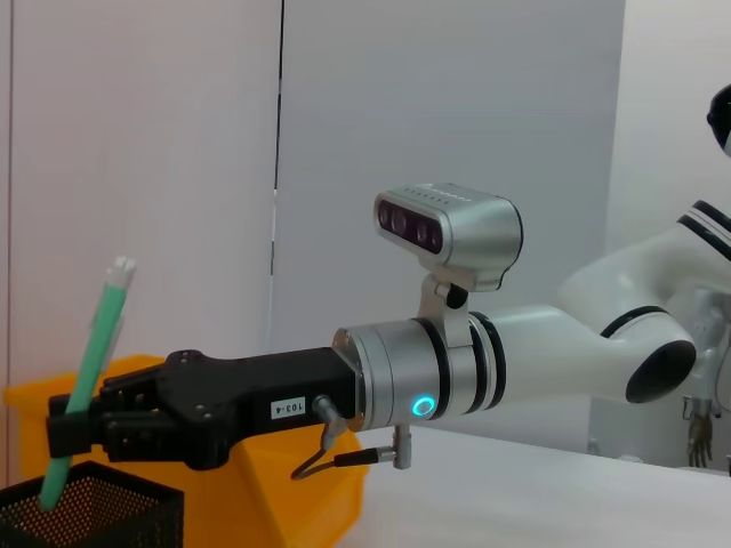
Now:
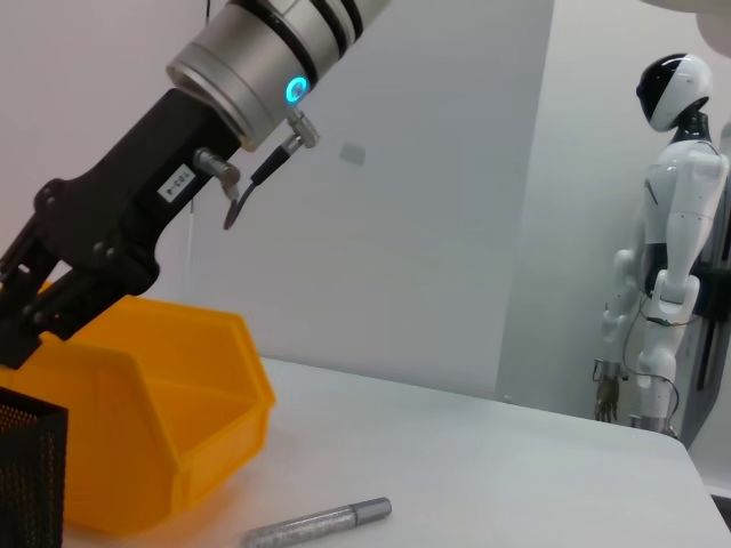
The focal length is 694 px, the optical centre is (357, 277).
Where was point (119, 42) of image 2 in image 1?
[202, 122]
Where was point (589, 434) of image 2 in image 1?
[693, 488]
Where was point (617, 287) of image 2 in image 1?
[702, 318]
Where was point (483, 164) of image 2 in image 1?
[559, 213]
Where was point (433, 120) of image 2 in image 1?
[505, 172]
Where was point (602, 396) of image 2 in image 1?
[694, 435]
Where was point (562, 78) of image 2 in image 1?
[627, 110]
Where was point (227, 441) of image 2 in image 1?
[327, 512]
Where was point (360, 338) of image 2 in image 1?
hidden
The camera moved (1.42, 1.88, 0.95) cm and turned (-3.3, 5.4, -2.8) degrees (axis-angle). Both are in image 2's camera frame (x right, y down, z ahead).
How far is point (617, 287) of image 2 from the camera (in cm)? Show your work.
In image 1: (702, 318)
Lens distortion: small
With the camera's turn undone = (702, 318) rotated by (3.3, -5.4, 2.8) degrees = (622, 292)
Shift in x = 622 − 617 = 5 px, too small to triangulate
Depth by eye ≈ 224.7 cm
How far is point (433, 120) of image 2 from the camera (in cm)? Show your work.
In image 1: (505, 172)
Lens distortion: small
With the camera's turn undone = (505, 172) rotated by (3.3, -5.4, 2.8) degrees = (445, 138)
Shift in y = 138 − 120 = 18 px
Pixels from centre = 138 − 277 = -139 px
Depth = (focal length × move down − pixels from centre × move ahead) / shift = (694 × 1.88 − (-139) × 0.95) / 18 = (1304.72 − (-132.05)) / 18 = 1436.77 / 18 = 79.8 cm
